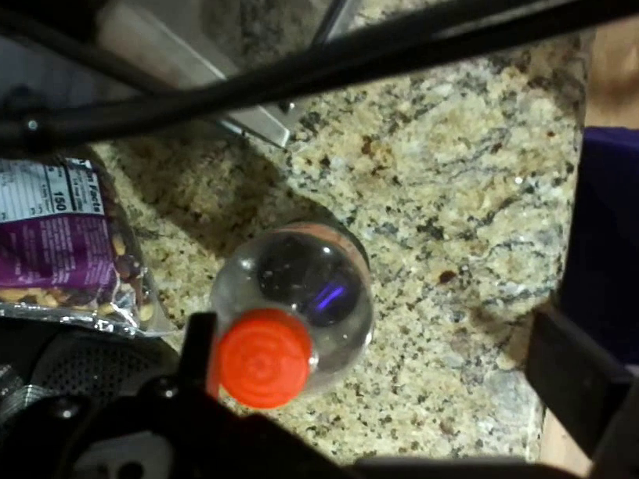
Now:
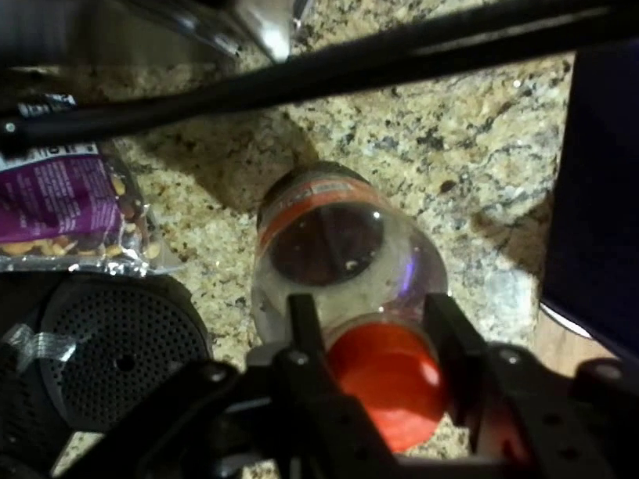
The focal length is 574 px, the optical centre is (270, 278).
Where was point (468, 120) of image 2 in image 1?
[469, 212]
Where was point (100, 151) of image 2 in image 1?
[106, 212]
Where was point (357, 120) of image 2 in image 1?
[358, 204]
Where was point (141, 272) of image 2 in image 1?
[130, 333]
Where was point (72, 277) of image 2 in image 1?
[68, 332]
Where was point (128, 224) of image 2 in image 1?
[123, 283]
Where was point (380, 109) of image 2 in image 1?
[382, 196]
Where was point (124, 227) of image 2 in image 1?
[118, 286]
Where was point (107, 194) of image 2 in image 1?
[105, 252]
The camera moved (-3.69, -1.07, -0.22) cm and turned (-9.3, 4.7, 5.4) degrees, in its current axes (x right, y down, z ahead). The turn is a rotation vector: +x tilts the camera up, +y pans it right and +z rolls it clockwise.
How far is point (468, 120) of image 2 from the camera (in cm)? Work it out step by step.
Same point in image 1: (469, 212)
Lens distortion: small
Without the rotation = (469, 212) rotated by (9.3, -4.7, -5.4) degrees = (412, 101)
Shift in x = 412 - 468 = -56 px
Pixels from centre = 412 - 270 = 142 px
Depth = (focal length × move right - pixels from centre × move ahead) / shift = (574 × (-3.69) - 142 × (-0.22)) / (-56) = (-2118.06 - (-31.24)) / (-56) = -2086.82 / (-56) = 37.3 cm
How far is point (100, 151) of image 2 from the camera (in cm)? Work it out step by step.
Same point in image 1: (106, 212)
Lens distortion: small
Without the rotation = (106, 212) rotated by (9.3, -4.7, -5.4) degrees = (37, 131)
Shift in x = 37 - 100 = -63 px
Pixels from centre = 37 - 270 = -233 px
Depth = (focal length × move right - pixels from centre × move ahead) / shift = (574 × (-3.69) - (-233) × (-0.22)) / (-63) = (-2118.06 - 51.26) / (-63) = -2169.32 / (-63) = 34.4 cm
